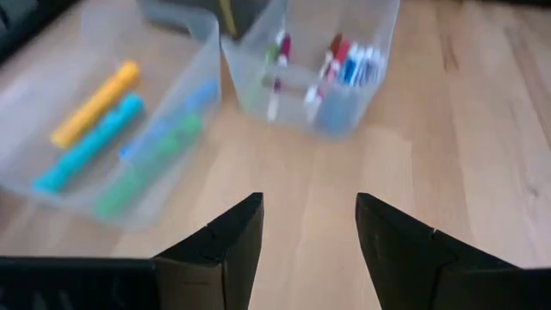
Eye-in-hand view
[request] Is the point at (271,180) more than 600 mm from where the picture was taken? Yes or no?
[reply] No.
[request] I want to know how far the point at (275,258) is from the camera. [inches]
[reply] 9
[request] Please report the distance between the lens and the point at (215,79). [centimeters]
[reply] 27
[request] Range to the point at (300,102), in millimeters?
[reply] 247
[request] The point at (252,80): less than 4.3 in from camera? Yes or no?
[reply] No.
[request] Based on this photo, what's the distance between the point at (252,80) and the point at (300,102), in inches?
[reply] 2
